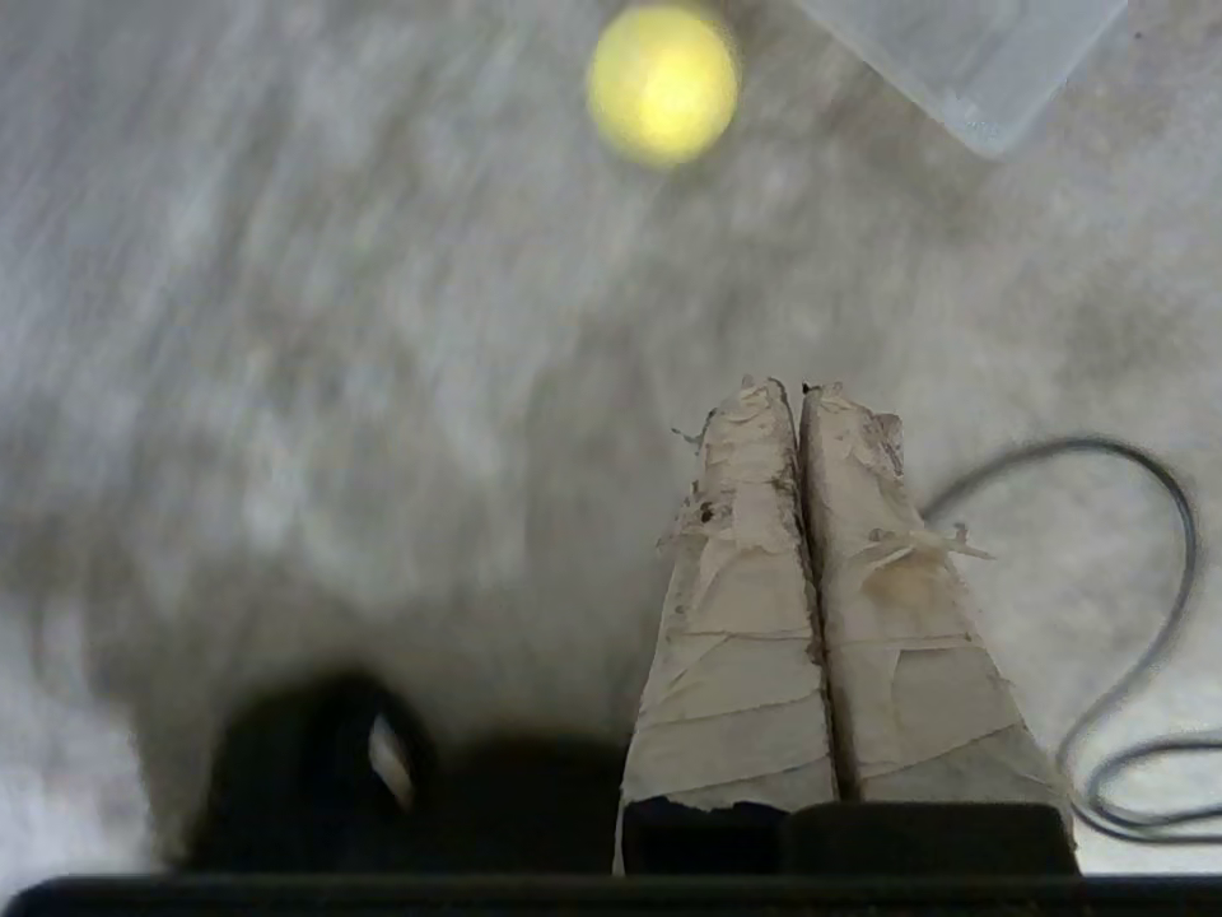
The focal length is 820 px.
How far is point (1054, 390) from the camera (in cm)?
47.9
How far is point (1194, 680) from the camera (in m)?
0.58
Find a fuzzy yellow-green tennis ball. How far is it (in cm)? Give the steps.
Position in the image: (661, 87)
Edge pixels: (588, 84), (737, 84)
Size in pixels = 737 − 588 = 149 px
True size ≈ 6.6 cm
Distance = focal length × true size ÷ size in pixels = 820 × 6.6 ÷ 149 = 36.3 cm
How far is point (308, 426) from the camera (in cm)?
48.0
